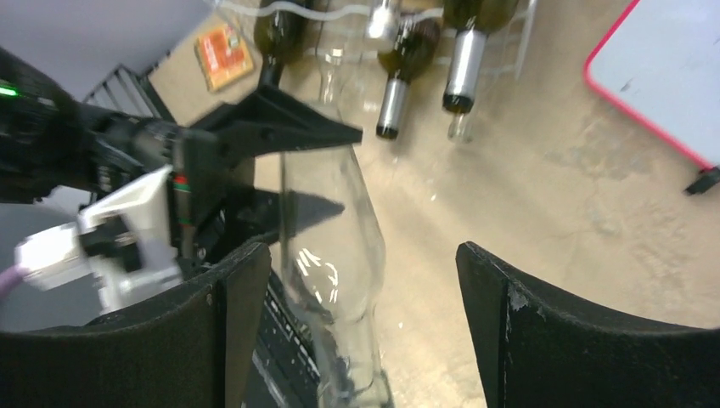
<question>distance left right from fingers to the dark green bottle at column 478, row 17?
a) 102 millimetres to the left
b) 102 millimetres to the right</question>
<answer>b)</answer>
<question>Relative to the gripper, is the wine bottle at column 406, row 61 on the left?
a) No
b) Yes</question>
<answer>a)</answer>
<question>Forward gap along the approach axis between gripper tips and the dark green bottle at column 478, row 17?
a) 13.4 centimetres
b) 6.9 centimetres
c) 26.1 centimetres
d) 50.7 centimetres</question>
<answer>c)</answer>
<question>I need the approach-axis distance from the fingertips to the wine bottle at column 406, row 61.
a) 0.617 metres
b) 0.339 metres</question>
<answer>b)</answer>
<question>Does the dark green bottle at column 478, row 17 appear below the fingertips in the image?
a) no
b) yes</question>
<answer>a)</answer>
